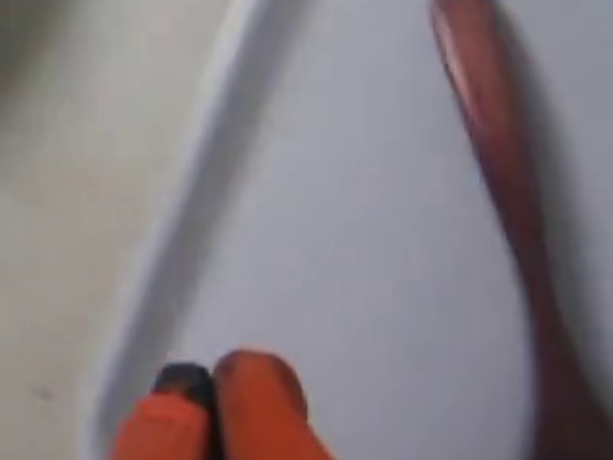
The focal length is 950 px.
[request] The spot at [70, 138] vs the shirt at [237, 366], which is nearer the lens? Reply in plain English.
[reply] I can't find the shirt in this picture.
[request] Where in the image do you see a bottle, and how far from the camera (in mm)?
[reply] I can't tell, because I don't see any bottle.
[request] how far apart the spot at [321, 188] and the dark reddish wooden spoon at [548, 335]
Answer in mm. Reply in plain English.
[reply] roughly 68 millimetres
[request] For this image, determine the depth of the white tray at [362, 142]. Answer in mm. Reply in plain English.
[reply] Around 258 millimetres.
[request] What's the camera depth reading for the spot at [418, 457], in mm? Reply in plain English.
[reply] Approximately 250 millimetres.
